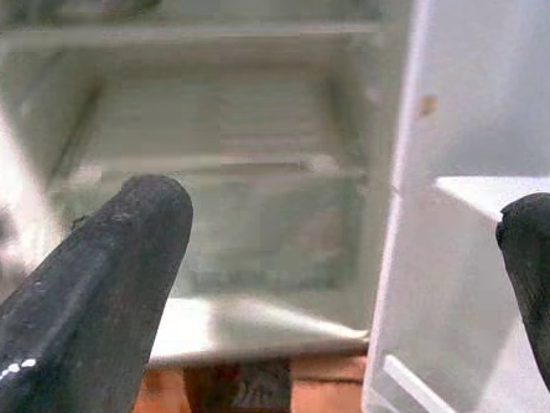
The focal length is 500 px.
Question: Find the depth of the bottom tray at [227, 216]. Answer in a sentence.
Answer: The bottom tray at [227, 216] has a depth from the camera of 64.7 cm.

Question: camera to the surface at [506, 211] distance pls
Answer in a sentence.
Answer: The z-distance from the camera to the surface at [506, 211] is 9.7 cm.

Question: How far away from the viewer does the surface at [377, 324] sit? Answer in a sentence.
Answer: The camera's distance to the surface at [377, 324] comes out to 46.1 cm.

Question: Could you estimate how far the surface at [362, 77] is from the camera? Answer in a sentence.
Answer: The distance between the lens and the surface at [362, 77] is 57.3 cm.

